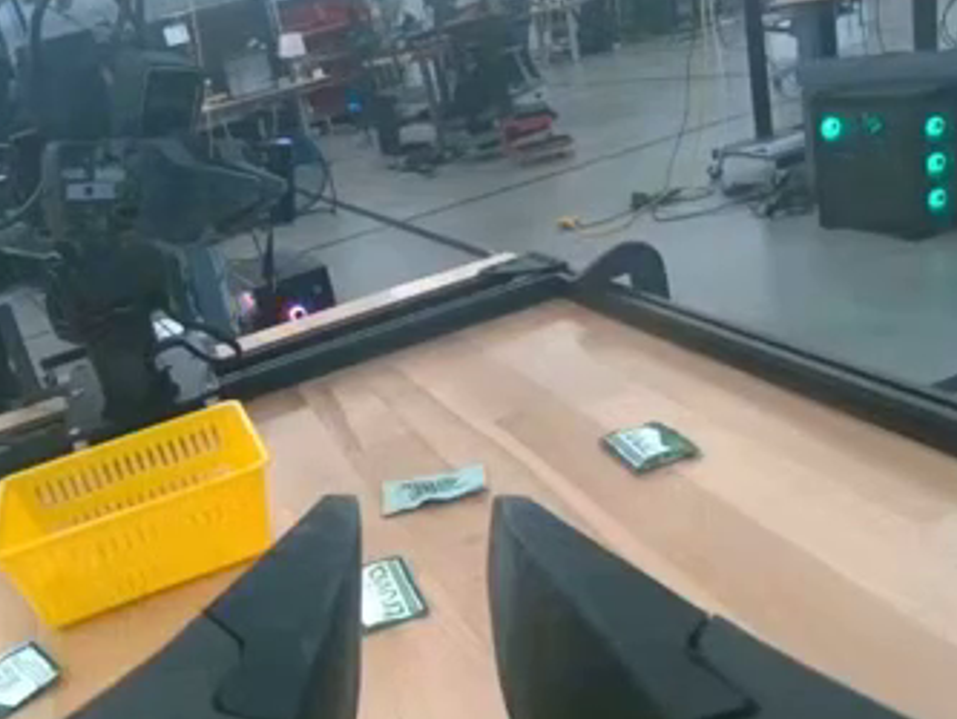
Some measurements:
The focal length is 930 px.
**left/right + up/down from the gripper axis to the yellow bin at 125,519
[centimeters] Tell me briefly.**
Go 12.3 centimetres left and 17.0 centimetres down.

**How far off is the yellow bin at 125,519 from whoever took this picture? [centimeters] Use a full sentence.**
The image puts the yellow bin at 125,519 at a depth of 47.6 centimetres.

